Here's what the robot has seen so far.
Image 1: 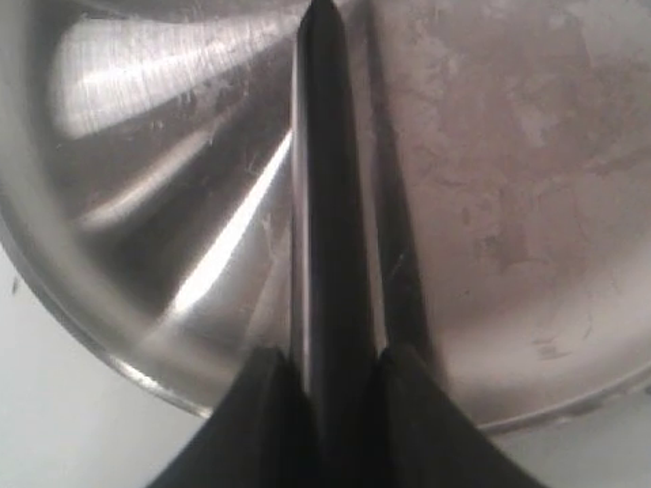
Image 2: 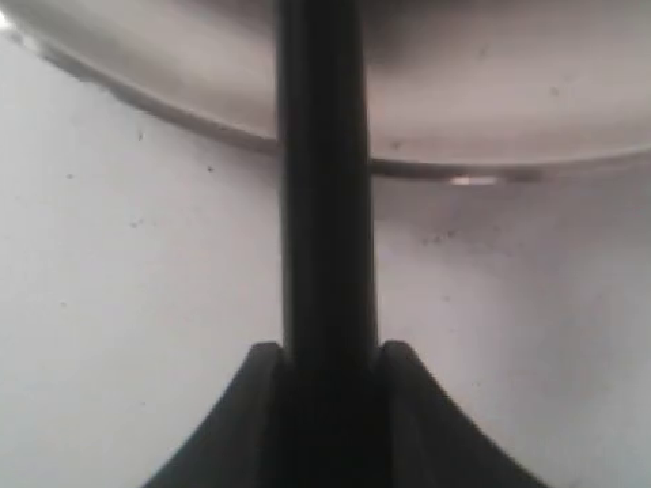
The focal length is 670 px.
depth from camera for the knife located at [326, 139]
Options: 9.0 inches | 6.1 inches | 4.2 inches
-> 4.2 inches
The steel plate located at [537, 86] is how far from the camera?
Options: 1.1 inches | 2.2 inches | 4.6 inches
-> 4.6 inches
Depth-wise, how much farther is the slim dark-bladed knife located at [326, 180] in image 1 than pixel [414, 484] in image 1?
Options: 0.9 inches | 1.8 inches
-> 1.8 inches
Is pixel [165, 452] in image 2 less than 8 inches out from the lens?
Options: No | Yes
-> Yes
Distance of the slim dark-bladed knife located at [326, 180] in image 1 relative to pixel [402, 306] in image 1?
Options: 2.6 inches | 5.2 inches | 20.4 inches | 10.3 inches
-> 2.6 inches
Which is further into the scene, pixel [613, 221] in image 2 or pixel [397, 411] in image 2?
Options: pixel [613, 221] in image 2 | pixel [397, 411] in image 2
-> pixel [613, 221] in image 2
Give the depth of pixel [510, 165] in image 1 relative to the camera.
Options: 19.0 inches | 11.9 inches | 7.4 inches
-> 7.4 inches
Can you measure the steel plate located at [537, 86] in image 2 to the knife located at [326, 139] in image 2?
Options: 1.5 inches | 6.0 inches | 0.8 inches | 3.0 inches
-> 1.5 inches
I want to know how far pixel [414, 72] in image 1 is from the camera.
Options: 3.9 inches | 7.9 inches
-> 7.9 inches
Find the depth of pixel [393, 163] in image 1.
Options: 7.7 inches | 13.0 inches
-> 7.7 inches
